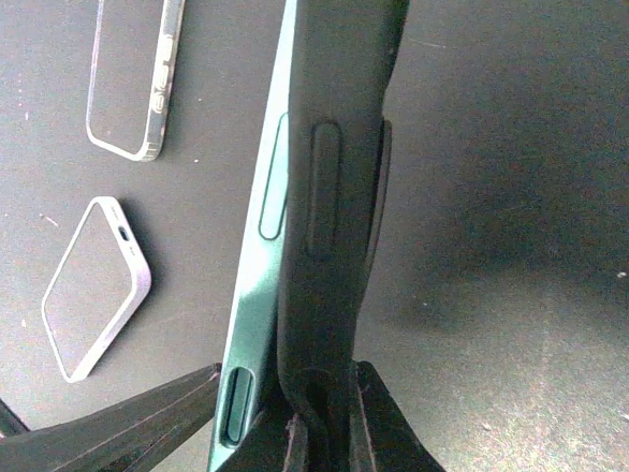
point 198,450 further from lens than point 477,170
yep
For this image, is the camera closer to point 143,388 or not, when compared with point 580,431?
nope
Depth of point 3,447 from the viewer? In cm, please. A rough figure will do. Leave out the unit.
8
what is distance of point 506,414 to the camera
In cm, please. A rough figure will do. Leave out the unit.
13
